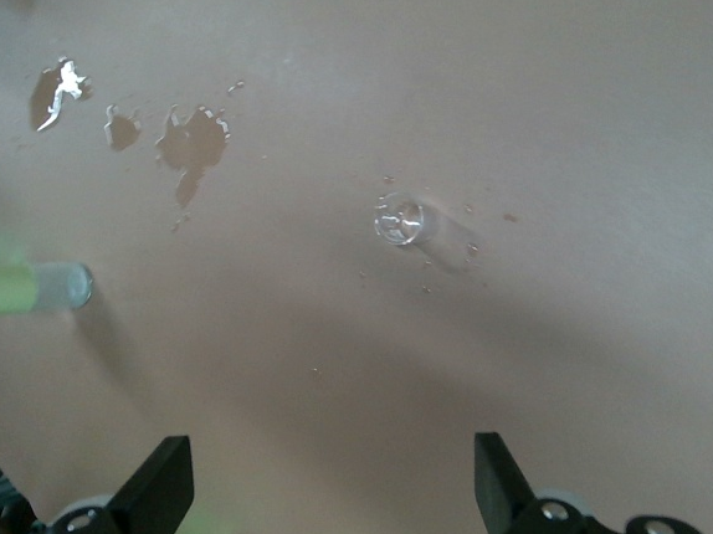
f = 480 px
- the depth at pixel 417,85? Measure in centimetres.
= 51.5
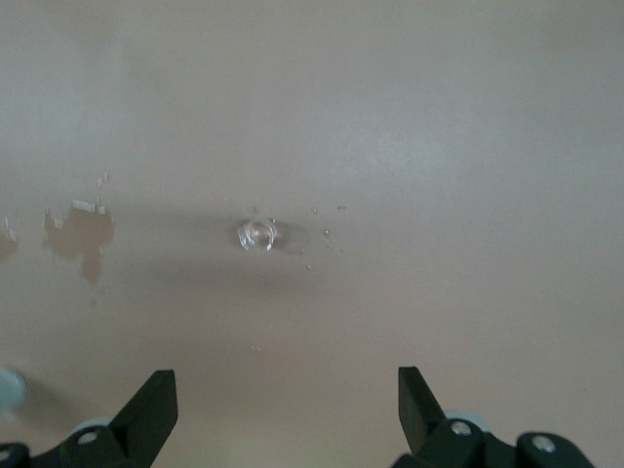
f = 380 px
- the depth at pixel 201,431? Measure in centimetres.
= 67.7
